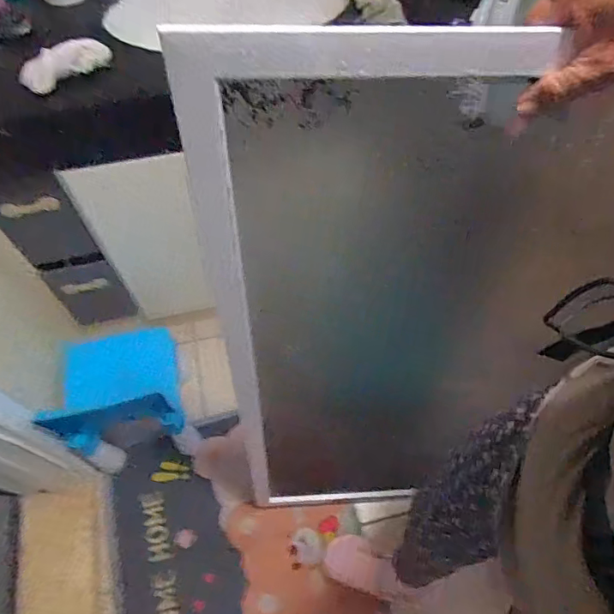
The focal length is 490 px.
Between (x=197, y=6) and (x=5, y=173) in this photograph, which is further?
(x=197, y=6)

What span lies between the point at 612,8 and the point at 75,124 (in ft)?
2.637

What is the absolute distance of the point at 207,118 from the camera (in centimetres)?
33.6

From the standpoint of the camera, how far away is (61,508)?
1.207 metres

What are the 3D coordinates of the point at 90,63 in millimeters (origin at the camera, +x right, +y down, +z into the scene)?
(-346, -388, 776)

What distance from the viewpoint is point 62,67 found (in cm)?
75.9

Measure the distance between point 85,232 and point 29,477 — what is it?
1.852 ft

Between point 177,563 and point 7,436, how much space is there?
51.3 cm

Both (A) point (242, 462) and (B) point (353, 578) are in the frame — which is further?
(A) point (242, 462)

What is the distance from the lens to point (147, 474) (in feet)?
3.986

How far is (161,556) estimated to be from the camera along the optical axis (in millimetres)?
1143

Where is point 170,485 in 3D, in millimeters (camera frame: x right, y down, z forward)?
(-341, 445, 1211)

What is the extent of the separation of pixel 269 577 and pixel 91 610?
0.406 m

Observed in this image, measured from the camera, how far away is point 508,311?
0.604 metres

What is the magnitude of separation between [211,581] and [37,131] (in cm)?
101.1

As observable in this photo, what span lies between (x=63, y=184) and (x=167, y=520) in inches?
31.64

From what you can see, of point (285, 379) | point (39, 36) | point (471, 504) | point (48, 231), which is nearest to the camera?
point (471, 504)

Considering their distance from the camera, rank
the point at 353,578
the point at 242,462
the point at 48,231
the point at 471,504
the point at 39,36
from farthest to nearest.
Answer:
1. the point at 242,462
2. the point at 353,578
3. the point at 48,231
4. the point at 39,36
5. the point at 471,504

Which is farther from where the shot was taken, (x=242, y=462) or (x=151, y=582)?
(x=242, y=462)

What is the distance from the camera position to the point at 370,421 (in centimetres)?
80.6

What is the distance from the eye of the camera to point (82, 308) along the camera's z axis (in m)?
1.238

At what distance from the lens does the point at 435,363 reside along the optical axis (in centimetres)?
68.0

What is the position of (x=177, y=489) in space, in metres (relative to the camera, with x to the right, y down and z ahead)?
(-0.322, 0.455, 1.212)
